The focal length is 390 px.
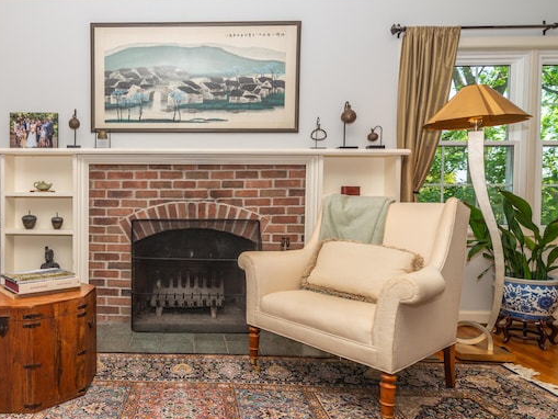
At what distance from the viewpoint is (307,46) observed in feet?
10.1

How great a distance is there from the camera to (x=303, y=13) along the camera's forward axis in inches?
121

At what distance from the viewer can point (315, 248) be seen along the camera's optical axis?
239 centimetres

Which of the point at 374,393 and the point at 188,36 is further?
the point at 188,36

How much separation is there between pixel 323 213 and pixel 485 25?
6.71 ft

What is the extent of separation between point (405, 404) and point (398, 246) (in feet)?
2.55

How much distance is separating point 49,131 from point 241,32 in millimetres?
1686

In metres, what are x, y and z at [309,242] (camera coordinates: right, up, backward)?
(0.19, -0.21, -2.46)

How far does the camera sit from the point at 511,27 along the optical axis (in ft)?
9.71

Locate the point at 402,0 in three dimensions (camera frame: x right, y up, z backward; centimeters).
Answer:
(97, 164, -306)

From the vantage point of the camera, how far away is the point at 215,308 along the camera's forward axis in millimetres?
3087

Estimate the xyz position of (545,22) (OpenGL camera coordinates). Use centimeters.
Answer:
(207, 145, -301)

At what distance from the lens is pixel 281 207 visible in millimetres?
3022

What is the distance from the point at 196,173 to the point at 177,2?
4.47 feet

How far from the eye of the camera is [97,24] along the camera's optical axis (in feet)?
10.1

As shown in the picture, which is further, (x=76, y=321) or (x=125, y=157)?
(x=125, y=157)

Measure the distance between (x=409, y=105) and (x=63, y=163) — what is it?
2.77 meters

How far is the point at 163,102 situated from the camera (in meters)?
3.11

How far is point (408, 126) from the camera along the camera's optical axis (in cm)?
300

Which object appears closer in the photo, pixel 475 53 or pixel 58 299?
pixel 58 299

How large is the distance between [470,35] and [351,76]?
97 cm
